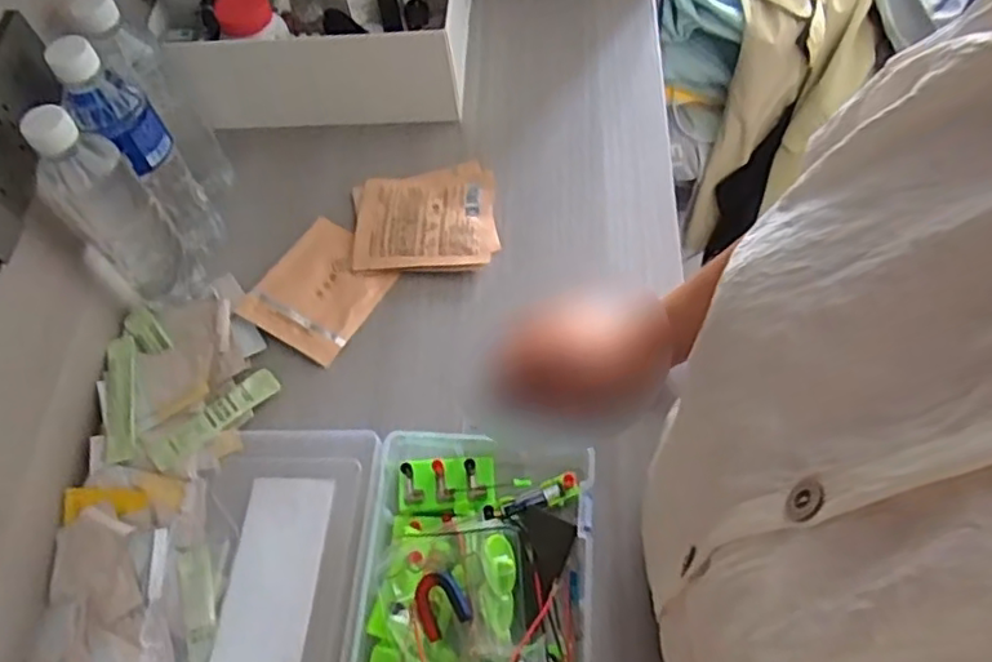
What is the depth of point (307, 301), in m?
0.682
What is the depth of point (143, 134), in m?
0.600
